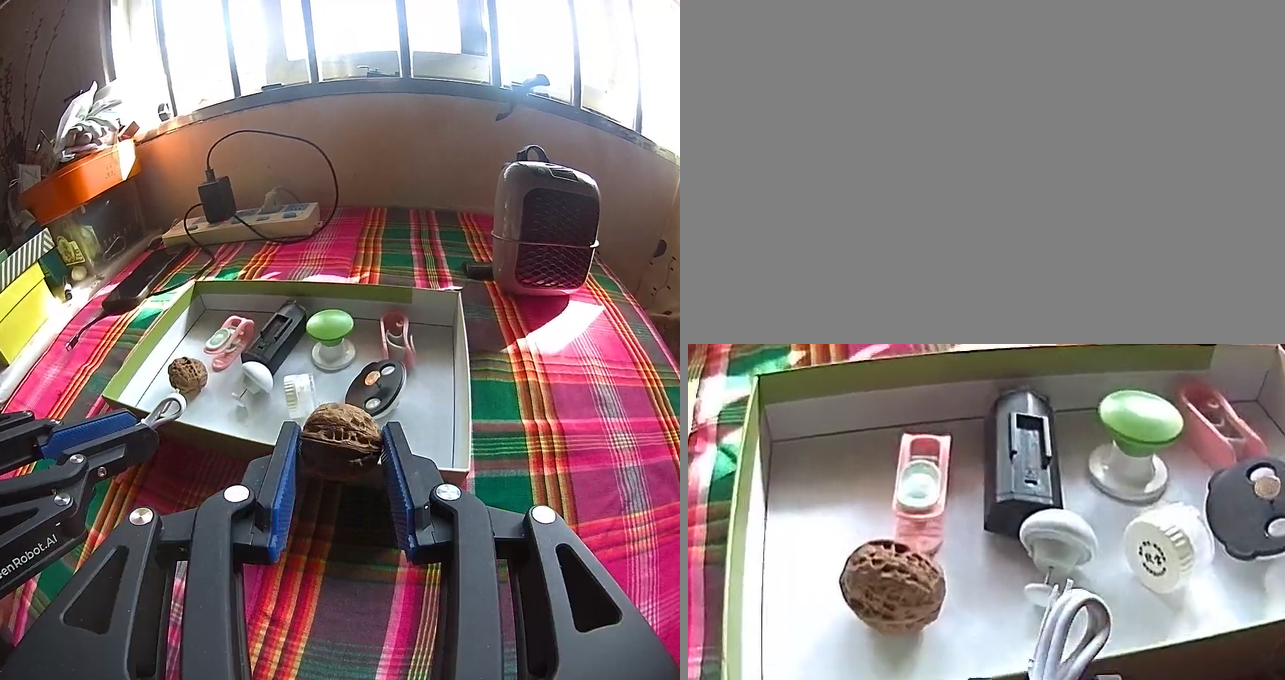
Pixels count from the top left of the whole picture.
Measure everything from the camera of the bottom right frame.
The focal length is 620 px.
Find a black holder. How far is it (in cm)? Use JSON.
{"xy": [1023, 474], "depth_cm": 21.5}
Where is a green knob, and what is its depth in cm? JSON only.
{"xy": [1138, 429], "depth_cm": 22.2}
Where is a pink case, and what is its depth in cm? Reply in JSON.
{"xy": [923, 494], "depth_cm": 20.2}
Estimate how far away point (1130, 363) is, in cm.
26.5
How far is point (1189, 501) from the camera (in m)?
0.24
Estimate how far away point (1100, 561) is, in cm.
21.9
